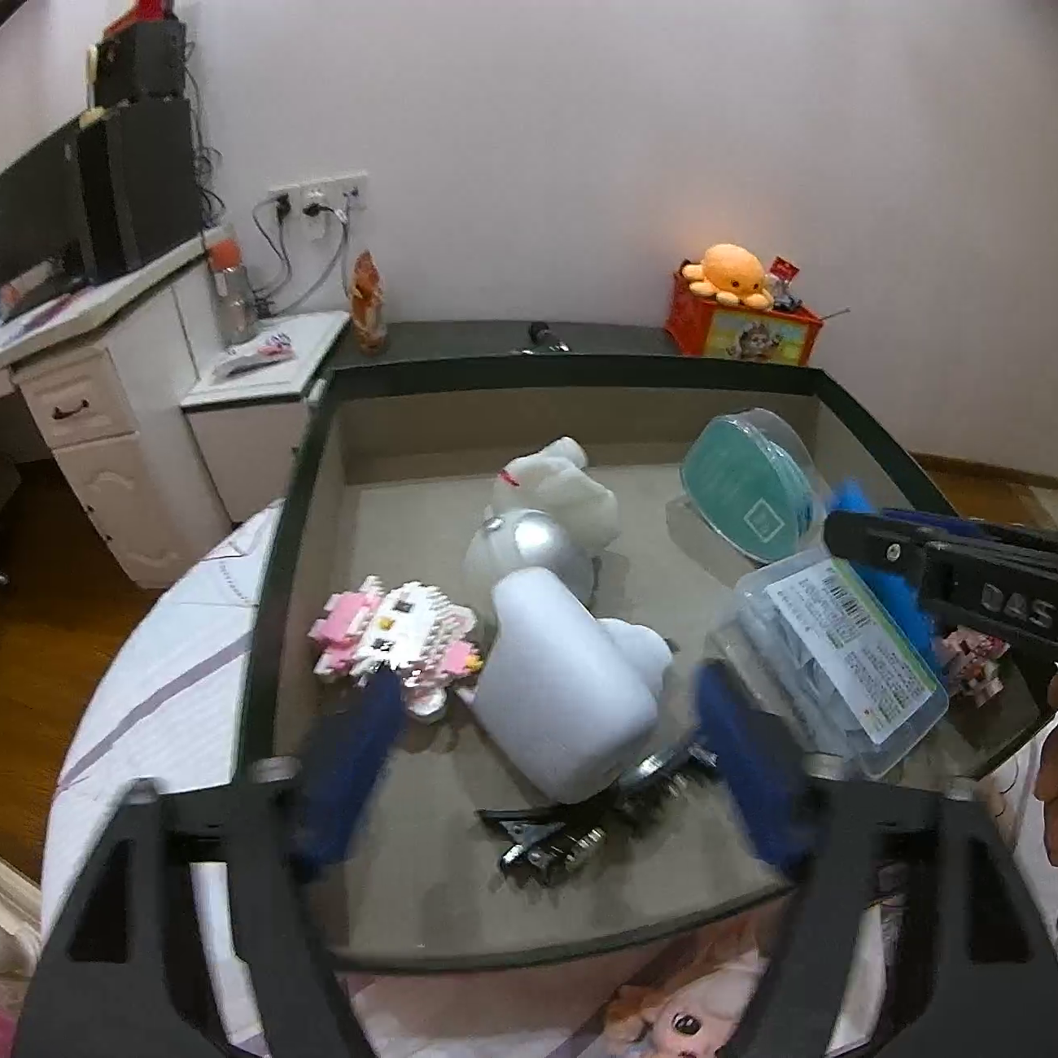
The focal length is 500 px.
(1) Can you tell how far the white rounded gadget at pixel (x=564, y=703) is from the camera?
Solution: Around 11.9 centimeters
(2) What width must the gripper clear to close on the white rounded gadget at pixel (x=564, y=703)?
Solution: Around 4.7 centimeters
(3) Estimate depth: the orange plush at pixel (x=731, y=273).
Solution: Around 91.8 centimeters
